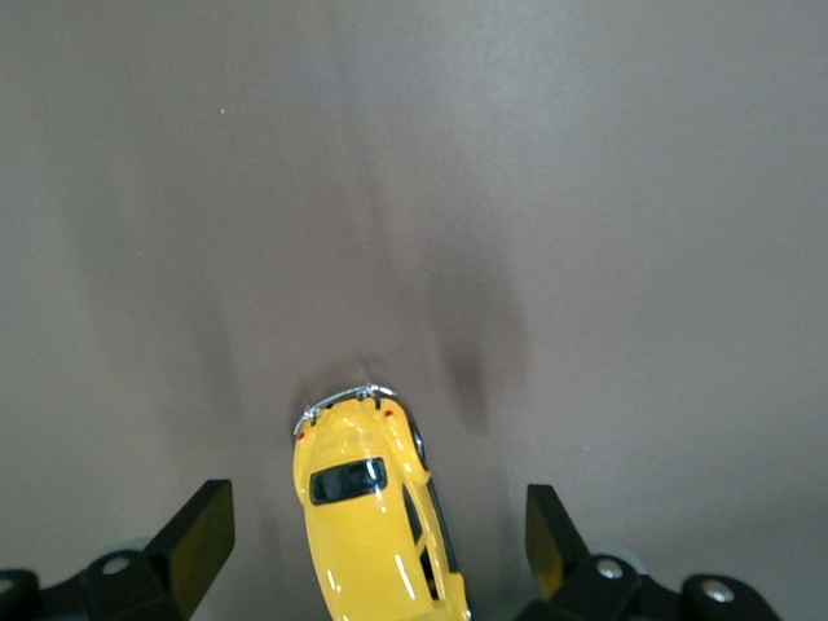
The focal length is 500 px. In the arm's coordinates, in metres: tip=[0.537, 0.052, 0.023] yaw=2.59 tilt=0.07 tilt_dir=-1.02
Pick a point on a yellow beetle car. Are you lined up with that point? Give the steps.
Yellow beetle car: at (369, 519)
Spot straight below the gripper: (384, 494)
Gap right in the image: about -0.004 m
Gap up in the image: about -0.008 m
Image right, in the arm's axes = (cos(yaw), sin(yaw)) = (cos(2.59), sin(2.59)) = (-0.852, 0.524)
Image up, in the arm's axes = (-sin(yaw), cos(yaw)) = (-0.524, -0.852)
Move = gap right * image right + gap up * image up = -0.004 * (-0.852, 0.524) + (-0.008) * (-0.524, -0.852) = (0.008, 0.005) m
New position = tip + move = (0.537, 0.052) + (0.008, 0.005) = (0.545, 0.057) m
Length of the move = sqrt(0.008^2 + 0.005^2) = 0.009 m
Lined up (within 0.02 m)? 0.009 < 0.02, so yes
